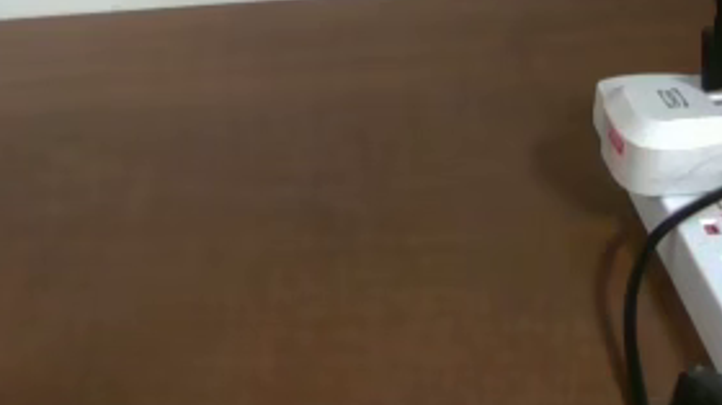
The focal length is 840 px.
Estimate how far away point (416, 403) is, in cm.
29.7
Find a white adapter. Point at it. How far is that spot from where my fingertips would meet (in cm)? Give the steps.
Where the fingertips would meet: at (266, 402), depth ≈ 9.5 cm
White adapter: at (692, 138), depth ≈ 33.3 cm
Ahead = object depth − fingertip depth = 33.3 − 9.5 = 23.8 cm
Right of the fingertips ≈ 17.0 cm
Down from the fingertips ≈ -1.8 cm
Total distance = √(ahead² + right² + down²) = √(23.8² + 17.0² + (-1.8)²) = 29.3 cm
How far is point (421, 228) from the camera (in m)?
0.38
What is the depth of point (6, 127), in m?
0.50
